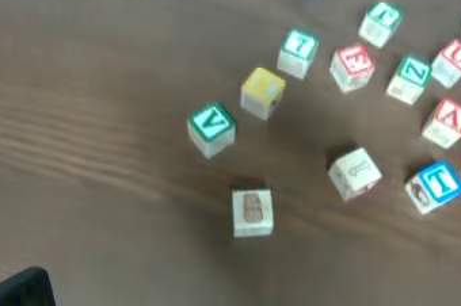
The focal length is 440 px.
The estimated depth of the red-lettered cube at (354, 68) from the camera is 41 cm.
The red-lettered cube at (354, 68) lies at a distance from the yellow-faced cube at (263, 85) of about 9 cm.
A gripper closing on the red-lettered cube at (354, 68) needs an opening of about 4 cm.
